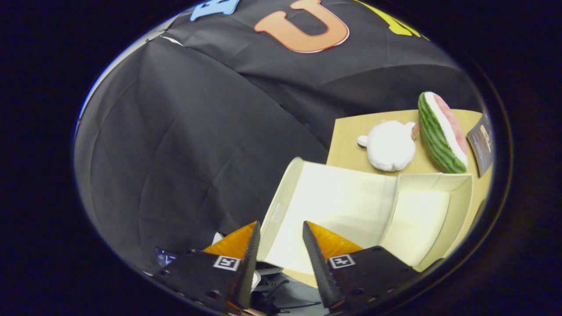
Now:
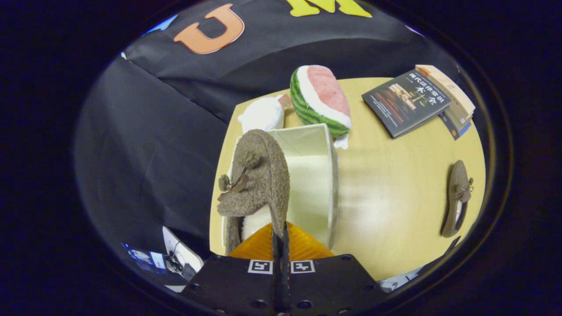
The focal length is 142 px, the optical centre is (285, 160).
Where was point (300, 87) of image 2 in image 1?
[439, 122]
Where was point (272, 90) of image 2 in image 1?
[377, 109]
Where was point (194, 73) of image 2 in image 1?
[287, 74]
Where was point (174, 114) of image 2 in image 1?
[258, 118]
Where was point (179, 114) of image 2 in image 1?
[264, 119]
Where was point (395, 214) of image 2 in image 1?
out of view
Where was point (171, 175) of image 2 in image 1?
[245, 186]
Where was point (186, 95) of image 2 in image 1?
[273, 99]
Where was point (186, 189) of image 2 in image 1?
[259, 202]
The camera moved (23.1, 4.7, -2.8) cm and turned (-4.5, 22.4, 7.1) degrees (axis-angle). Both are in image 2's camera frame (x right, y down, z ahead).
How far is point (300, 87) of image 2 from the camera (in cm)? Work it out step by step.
Match in image 1: (439, 122)
Lens distortion: too large to triangulate
Estimated depth ≈ 31.2 cm
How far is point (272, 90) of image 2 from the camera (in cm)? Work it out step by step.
Match in image 1: (377, 109)
Lens distortion: too large to triangulate
Estimated depth ≈ 62.7 cm
